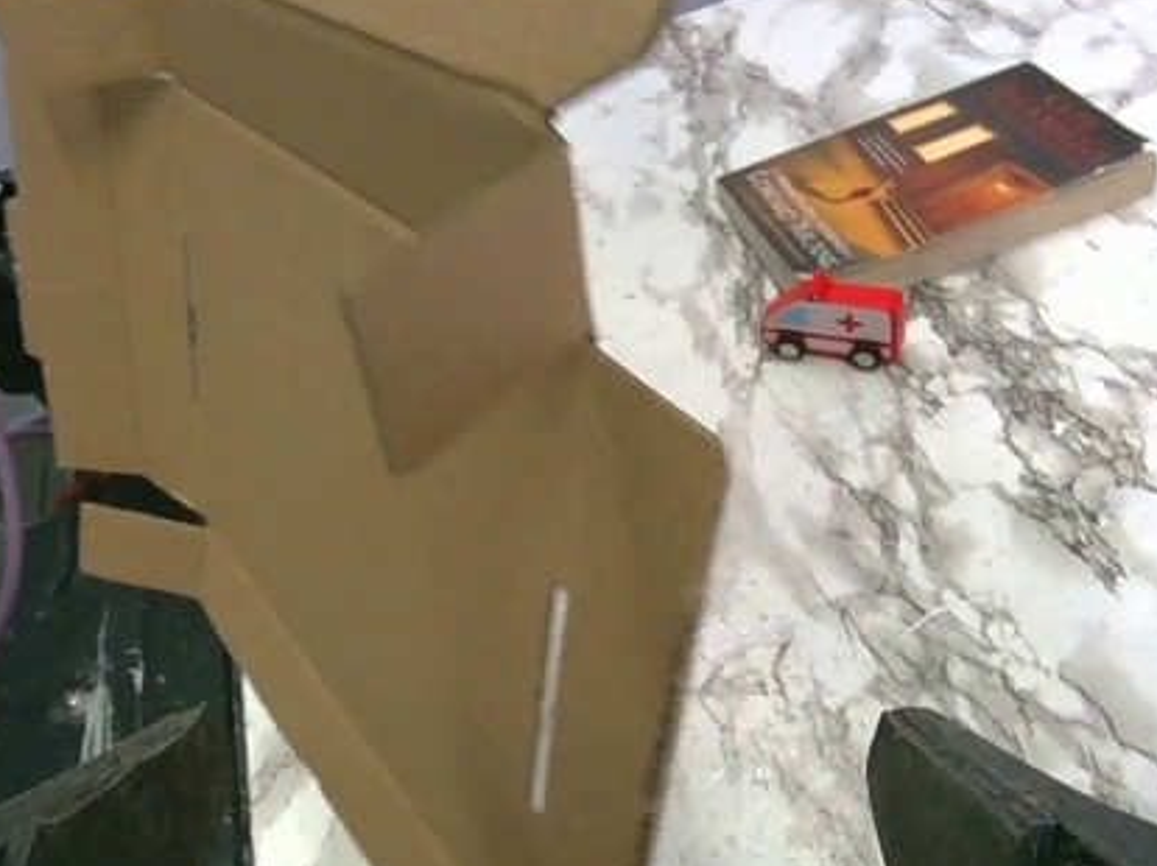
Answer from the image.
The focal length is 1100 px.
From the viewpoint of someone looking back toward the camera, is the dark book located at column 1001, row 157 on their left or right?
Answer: left
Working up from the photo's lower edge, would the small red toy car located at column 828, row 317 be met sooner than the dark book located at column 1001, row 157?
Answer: yes
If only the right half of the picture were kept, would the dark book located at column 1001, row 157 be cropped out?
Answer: no
